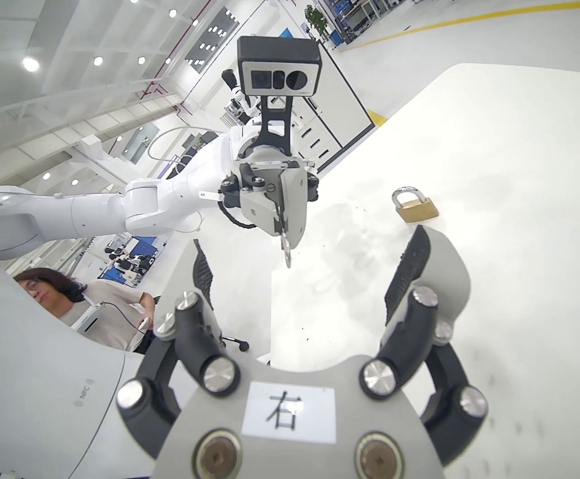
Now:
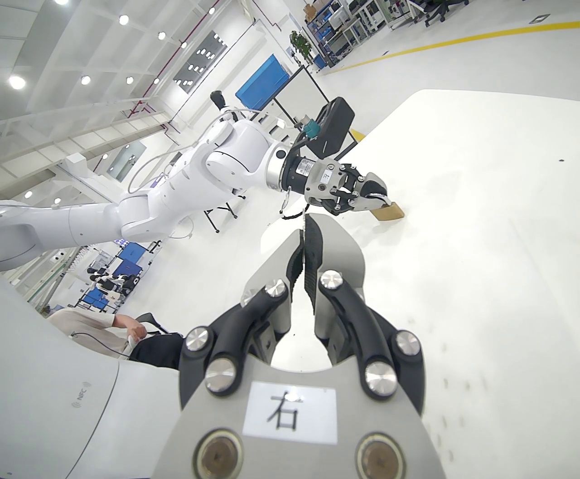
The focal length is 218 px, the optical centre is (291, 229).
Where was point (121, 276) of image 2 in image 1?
[137, 256]
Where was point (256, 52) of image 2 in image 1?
[269, 29]
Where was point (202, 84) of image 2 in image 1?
[214, 63]
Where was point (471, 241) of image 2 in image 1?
[525, 252]
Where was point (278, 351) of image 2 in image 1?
[289, 356]
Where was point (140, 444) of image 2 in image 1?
hidden
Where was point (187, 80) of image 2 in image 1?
[199, 59]
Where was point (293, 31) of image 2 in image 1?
[309, 6]
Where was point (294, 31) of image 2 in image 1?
[310, 5]
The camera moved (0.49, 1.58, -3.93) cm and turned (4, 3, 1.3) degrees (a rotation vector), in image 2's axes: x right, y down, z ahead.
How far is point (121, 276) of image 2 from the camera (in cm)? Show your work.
Same point in image 1: (137, 256)
Lens distortion: too large to triangulate
Depth by eye ≈ 405.6 cm
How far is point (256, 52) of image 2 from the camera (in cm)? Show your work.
Same point in image 1: (269, 29)
Lens distortion: too large to triangulate
Depth by eye ≈ 496.9 cm
